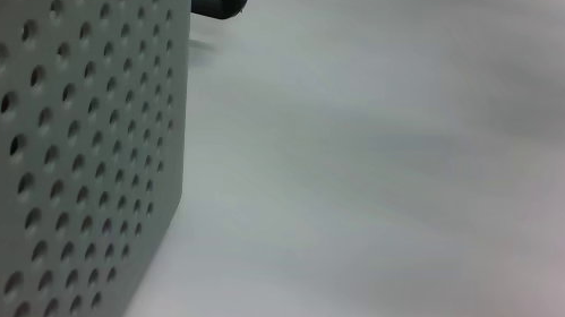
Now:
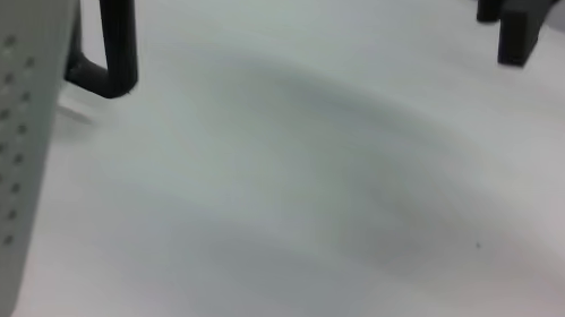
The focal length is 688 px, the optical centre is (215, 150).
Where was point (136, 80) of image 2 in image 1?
out of view
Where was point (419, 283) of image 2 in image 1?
[560, 139]
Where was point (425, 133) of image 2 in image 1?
[544, 5]
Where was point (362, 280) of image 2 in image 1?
[501, 143]
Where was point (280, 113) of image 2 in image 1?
[390, 11]
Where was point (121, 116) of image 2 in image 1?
[238, 37]
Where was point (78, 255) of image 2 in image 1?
[225, 156]
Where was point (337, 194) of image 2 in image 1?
[462, 73]
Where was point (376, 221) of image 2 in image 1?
[506, 91]
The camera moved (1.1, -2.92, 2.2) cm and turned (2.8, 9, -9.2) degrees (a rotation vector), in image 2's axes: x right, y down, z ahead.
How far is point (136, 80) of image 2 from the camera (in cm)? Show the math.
In image 1: out of view, so can't triangulate
Estimated depth ≈ 35.5 cm
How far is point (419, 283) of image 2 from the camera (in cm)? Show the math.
In image 1: (560, 139)
Lens distortion: small
Without the rotation = (560, 139) rotated by (-2.8, -9, 9.2) degrees = (430, 216)
Shift in y = 216 - 283 = -67 px
Pixels from centre = 216 - 150 = 66 px
Depth = (focal length · move down - pixels from centre · move ahead) / shift = (688 · (-2.92) - 66 · 2.2) / (-67) = (-2008.96 - 145.2) / (-67) = -2154.16 / (-67) = 32.2 cm
